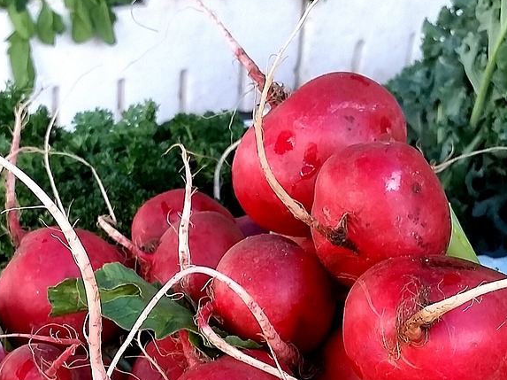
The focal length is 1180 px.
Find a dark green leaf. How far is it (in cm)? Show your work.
Position in the image: (124, 301)
Endpoints: (48, 289), (193, 318)
Size in the image = sqrt((193 - 48)**2 + (318 - 289)**2) = 148 px
True size ~ 4.1 cm
Distance = focal length * true size / size in the image = 1180 * 4.1 / 148 = 32.7 cm
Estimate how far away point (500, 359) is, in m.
0.261
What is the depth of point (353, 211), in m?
0.283
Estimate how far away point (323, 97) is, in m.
0.315
